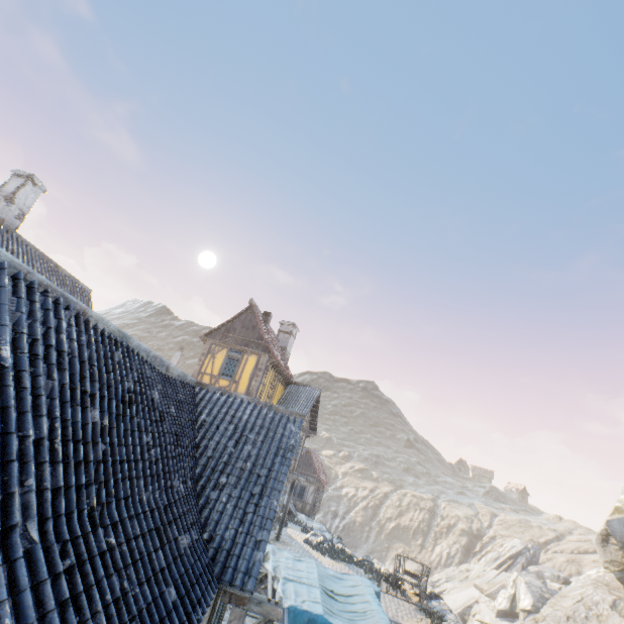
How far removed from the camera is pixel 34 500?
2490 mm

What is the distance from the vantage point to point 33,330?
3.17 meters

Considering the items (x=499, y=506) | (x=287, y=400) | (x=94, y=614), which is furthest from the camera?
(x=499, y=506)

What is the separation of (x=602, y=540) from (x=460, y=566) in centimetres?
2184

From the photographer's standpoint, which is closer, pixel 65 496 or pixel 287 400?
pixel 65 496

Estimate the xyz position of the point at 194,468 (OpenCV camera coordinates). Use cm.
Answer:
(-241, 321, 659)

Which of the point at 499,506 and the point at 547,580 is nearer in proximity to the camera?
the point at 547,580

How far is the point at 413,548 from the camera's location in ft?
170

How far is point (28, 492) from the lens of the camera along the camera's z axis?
8.14 ft

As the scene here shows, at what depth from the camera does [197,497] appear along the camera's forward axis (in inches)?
244

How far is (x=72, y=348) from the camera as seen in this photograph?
12.1 feet

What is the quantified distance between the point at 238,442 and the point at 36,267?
12.6m

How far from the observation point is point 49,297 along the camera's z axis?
356 centimetres

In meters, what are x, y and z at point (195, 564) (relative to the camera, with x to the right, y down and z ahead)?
(-1.71, 3.72, 4.72)

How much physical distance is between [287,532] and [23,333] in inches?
1037

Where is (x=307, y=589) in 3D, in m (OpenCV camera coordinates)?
(-0.10, 5.76, 6.66)

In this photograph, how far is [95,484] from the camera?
3399 mm

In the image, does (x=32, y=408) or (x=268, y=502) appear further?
(x=268, y=502)

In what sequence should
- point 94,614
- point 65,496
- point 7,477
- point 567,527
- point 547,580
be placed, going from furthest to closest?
point 567,527, point 547,580, point 65,496, point 94,614, point 7,477

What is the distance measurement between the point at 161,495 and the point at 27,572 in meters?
2.68

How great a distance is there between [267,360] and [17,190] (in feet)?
43.7

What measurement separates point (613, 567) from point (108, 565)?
158ft

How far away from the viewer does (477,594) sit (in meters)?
37.5
